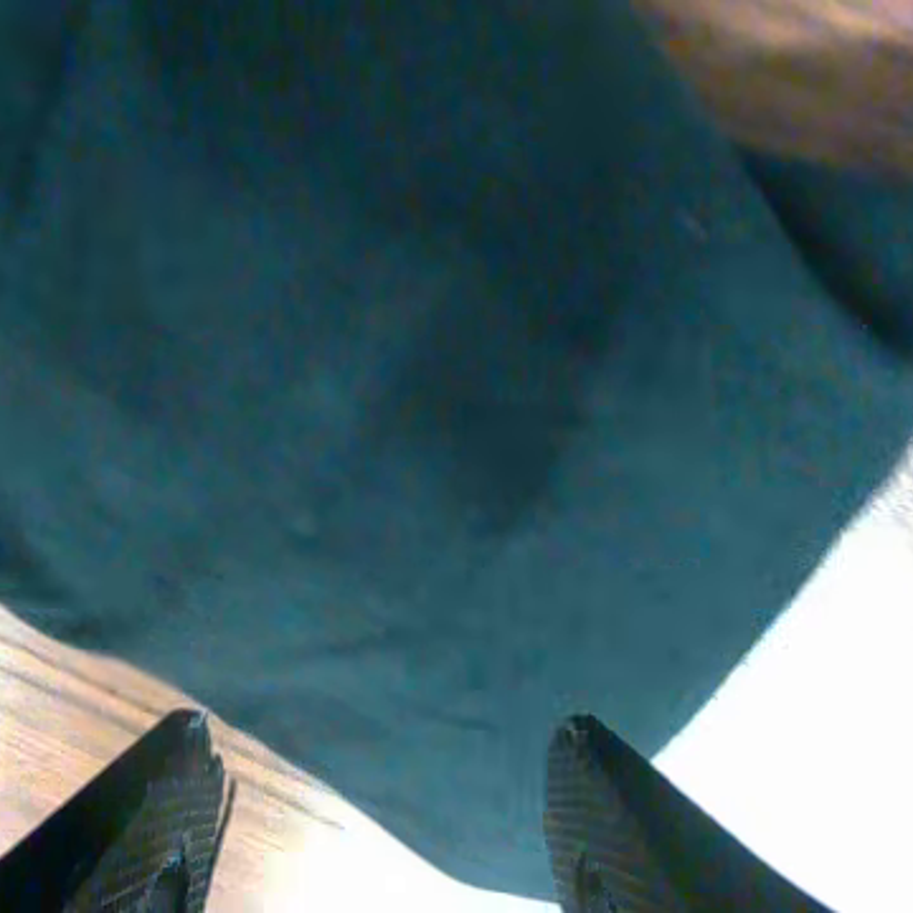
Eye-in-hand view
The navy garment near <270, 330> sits 7.8 centimeters from the gripper's fingertips.
